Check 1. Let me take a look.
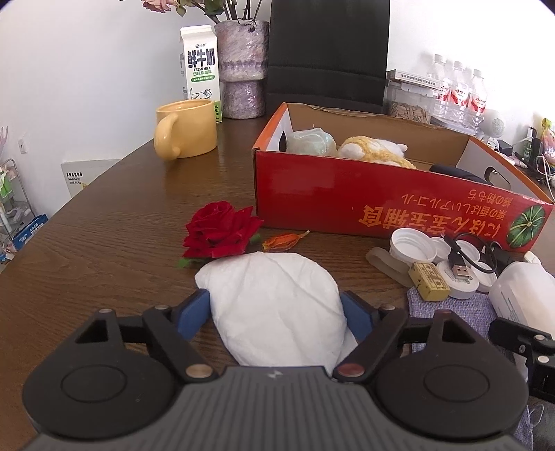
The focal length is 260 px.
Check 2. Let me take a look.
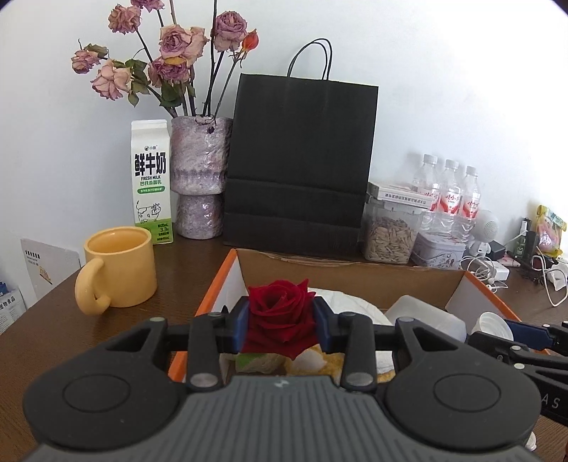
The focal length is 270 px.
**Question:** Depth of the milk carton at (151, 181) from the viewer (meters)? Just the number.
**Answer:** 0.421

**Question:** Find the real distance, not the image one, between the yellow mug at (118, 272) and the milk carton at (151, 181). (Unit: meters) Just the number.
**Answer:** 0.214

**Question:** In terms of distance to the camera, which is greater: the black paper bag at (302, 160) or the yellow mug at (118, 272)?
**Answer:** black paper bag

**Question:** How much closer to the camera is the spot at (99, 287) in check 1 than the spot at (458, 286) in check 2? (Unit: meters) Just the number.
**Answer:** 0.151

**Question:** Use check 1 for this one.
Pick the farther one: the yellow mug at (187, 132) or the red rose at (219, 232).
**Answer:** yellow mug

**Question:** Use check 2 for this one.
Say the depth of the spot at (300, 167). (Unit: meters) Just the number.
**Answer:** 0.452

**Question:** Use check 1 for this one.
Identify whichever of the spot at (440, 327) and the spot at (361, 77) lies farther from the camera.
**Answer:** spot at (361, 77)

